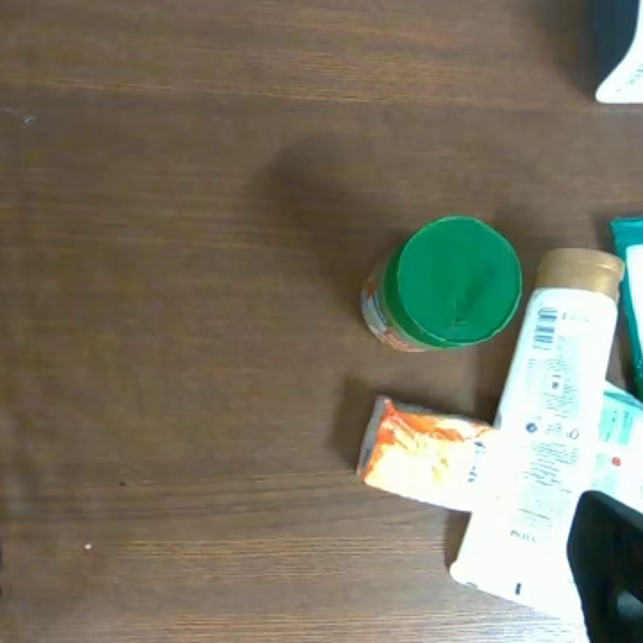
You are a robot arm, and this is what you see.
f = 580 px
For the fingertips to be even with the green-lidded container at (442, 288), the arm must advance 19.8 centimetres.
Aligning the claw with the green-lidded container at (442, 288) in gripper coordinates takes 7.8 centimetres to the right and 4.0 centimetres down.
